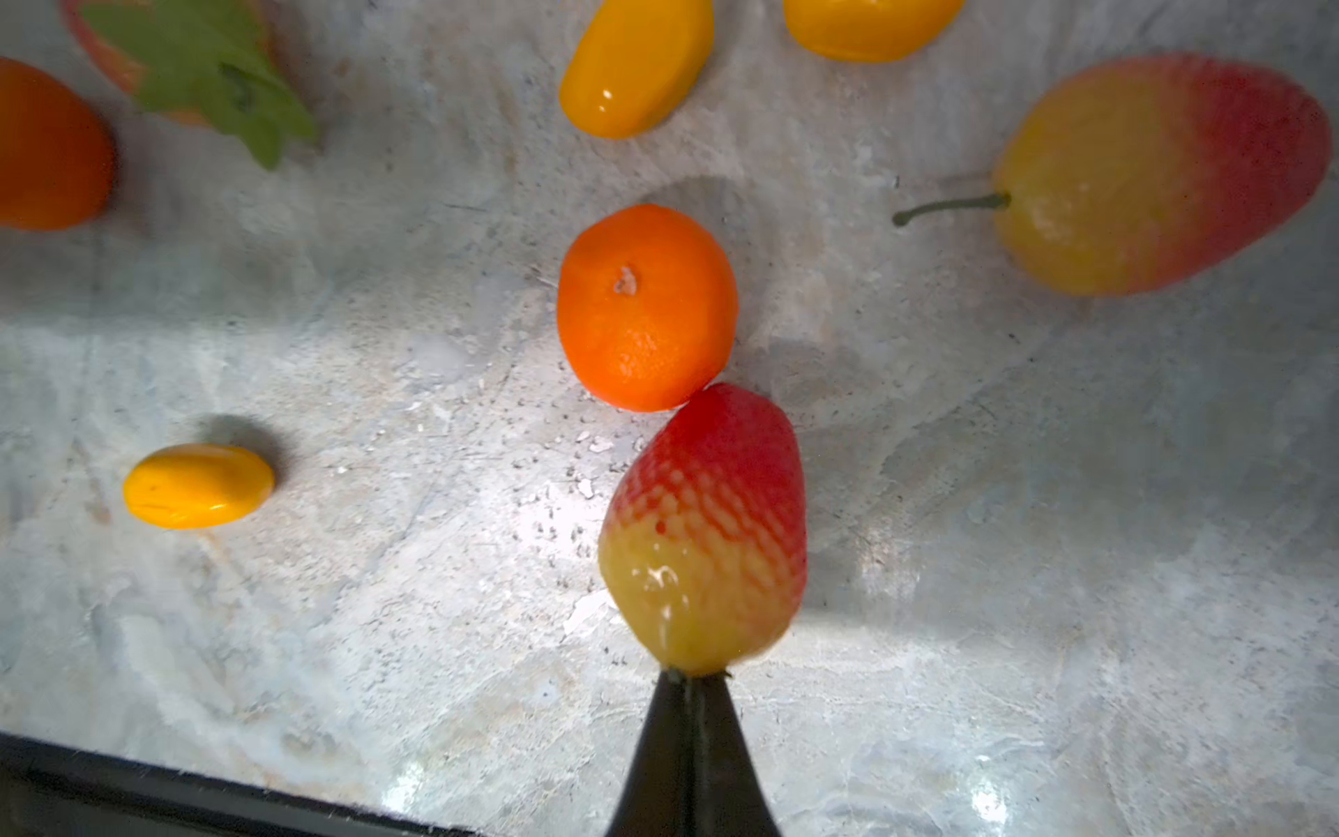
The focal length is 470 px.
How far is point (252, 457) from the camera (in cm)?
14.4
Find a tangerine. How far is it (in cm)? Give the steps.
Location: (644, 307)
Edges: (564, 351), (731, 267)
Size in pixels = √((731 − 564)² + (351 − 267)²) = 187 px
Real size ≈ 4.2 cm
Distance from the camera = focal length × real size / size in pixels = 470 × 4.2 / 187 = 10.6 cm
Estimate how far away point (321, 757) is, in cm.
16.9
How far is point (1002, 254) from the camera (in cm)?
11.4
